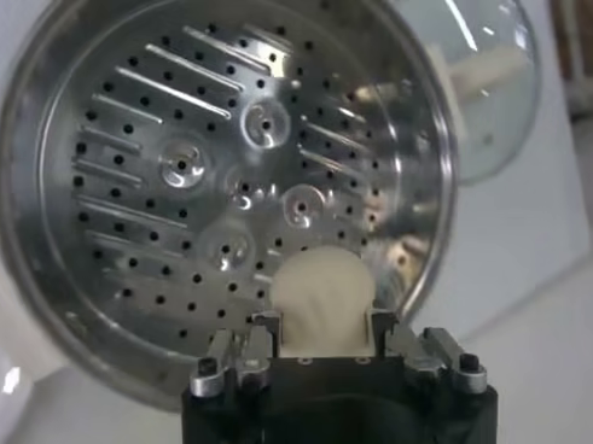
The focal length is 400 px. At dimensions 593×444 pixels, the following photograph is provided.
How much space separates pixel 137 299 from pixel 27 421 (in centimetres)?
24.4

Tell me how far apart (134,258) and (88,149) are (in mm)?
84

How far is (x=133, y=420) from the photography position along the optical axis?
1.466 ft

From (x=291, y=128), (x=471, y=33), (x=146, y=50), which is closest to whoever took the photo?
(x=146, y=50)

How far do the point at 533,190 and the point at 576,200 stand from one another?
0.108 metres

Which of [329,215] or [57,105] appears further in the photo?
[329,215]

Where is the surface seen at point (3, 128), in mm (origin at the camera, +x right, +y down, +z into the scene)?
(-154, -49, 212)

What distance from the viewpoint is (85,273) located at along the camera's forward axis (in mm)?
277

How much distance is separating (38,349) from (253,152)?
0.198m

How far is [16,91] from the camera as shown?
213 mm

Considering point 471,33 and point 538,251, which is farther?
point 538,251

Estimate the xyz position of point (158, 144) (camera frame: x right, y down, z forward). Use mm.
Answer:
(-102, -57, 297)

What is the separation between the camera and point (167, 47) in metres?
0.292

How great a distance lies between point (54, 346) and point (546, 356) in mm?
578

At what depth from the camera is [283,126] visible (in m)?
0.327

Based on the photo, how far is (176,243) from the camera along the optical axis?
309mm

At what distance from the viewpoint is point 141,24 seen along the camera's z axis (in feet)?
0.902

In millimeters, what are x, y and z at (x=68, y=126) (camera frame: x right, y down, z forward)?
(-151, -63, 266)

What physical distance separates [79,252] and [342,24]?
254mm

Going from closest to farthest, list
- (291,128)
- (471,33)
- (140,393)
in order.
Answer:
(140,393) < (291,128) < (471,33)

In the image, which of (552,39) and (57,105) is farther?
(552,39)

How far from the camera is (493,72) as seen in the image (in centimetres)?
56.4

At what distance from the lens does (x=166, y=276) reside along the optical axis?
307 millimetres
